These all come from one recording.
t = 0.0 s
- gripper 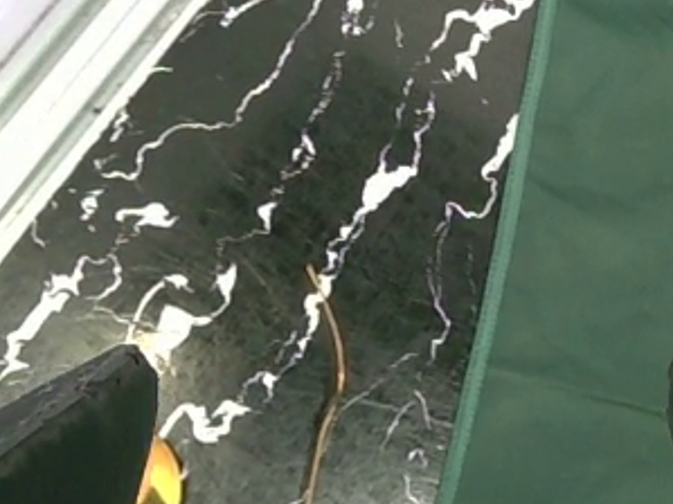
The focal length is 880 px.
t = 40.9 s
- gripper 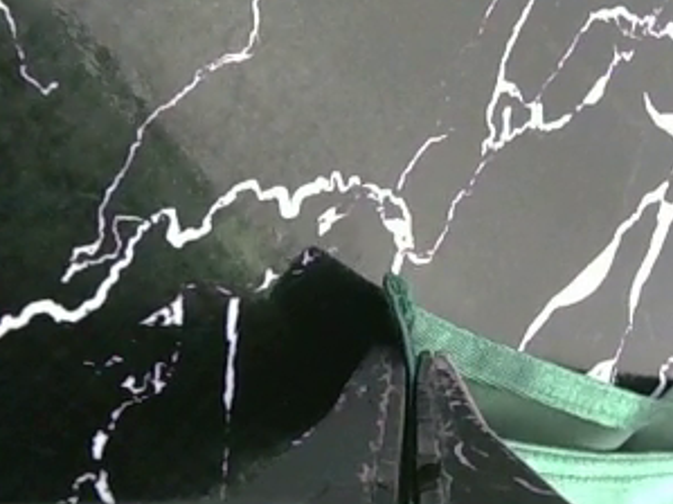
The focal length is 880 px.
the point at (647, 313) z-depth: 20 centimeters.
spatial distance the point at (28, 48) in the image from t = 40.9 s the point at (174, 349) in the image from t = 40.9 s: 5 centimeters.
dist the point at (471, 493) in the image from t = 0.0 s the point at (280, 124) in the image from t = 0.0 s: 18 centimeters.
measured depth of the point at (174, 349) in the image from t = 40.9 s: 13 centimeters.
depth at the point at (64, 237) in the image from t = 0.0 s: 38 centimeters.
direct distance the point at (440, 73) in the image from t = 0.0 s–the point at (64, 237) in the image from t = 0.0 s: 18 centimeters.
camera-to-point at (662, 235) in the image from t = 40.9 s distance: 20 centimeters.
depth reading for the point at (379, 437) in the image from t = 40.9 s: 10 centimeters.
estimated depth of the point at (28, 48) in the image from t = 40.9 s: 11 centimeters.
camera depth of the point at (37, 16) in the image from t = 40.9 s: 11 centimeters.
